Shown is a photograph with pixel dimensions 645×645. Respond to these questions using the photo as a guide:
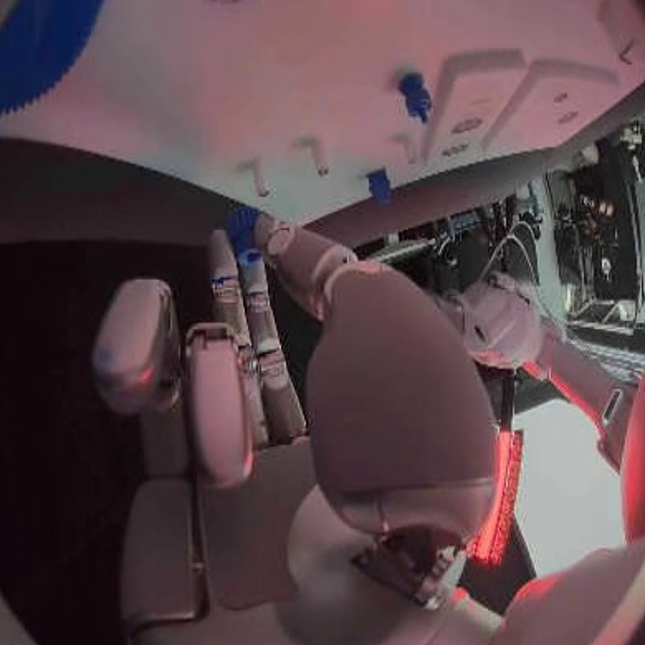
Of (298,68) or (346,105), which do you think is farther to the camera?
(346,105)

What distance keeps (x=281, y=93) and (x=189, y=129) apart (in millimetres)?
49

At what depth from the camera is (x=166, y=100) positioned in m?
0.062

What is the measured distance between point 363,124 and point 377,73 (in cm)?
4.1

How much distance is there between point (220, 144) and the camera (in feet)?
0.340

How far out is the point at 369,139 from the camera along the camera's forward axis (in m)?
0.145

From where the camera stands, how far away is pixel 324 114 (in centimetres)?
10.9

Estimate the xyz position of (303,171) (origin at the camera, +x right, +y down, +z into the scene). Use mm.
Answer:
(-15, -98, 164)

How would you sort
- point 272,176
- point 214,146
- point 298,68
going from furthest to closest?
point 272,176
point 214,146
point 298,68

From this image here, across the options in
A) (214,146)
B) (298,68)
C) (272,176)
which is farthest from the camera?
(272,176)

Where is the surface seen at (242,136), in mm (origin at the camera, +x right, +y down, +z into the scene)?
(-45, -84, 105)

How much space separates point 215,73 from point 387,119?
111 mm

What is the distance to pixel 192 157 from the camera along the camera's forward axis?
0.103 m

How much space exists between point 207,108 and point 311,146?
7.6 centimetres

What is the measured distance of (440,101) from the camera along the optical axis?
0.342 feet

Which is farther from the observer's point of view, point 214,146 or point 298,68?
point 214,146

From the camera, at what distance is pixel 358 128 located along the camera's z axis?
0.128m

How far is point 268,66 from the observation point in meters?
0.069

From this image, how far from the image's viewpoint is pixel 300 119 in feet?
0.353

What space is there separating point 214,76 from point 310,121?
62mm

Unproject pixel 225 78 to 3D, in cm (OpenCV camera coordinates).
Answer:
(-3.9, -8.2, 6.6)

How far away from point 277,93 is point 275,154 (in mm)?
49
